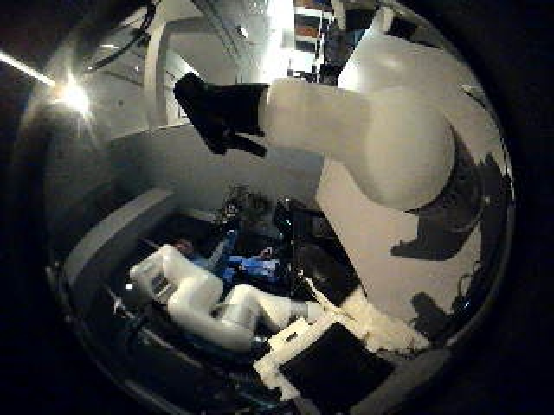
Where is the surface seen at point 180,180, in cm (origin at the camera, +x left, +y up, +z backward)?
(173.3, 44.9, -198.2)

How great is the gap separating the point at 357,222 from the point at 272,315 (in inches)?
12.62

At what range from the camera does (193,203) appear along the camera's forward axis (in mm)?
2245

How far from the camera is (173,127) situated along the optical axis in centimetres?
144.8

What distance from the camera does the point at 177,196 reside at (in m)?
2.21

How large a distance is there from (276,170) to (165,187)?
232.4cm

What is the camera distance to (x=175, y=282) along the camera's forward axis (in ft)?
0.77

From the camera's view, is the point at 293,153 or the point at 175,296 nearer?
the point at 175,296

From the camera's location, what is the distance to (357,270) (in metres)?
0.26

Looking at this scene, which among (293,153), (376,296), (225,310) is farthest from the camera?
(293,153)

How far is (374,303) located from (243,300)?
0.28 m

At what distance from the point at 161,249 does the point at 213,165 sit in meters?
1.74

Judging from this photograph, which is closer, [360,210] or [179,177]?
[360,210]

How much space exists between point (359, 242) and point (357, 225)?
52 mm

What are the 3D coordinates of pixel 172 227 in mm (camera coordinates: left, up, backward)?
(2037, -423, -2071)

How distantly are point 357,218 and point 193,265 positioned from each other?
0.47m

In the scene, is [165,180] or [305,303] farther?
[165,180]

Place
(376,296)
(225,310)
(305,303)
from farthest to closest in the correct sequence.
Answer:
(305,303)
(225,310)
(376,296)

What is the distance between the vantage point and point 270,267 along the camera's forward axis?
34.65 inches

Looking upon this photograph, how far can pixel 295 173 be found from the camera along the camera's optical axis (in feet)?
5.51

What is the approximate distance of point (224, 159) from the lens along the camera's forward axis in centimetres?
168.9

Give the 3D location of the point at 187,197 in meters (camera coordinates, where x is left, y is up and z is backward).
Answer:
(1.719, 0.147, -2.192)

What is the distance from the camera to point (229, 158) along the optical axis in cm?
166.7
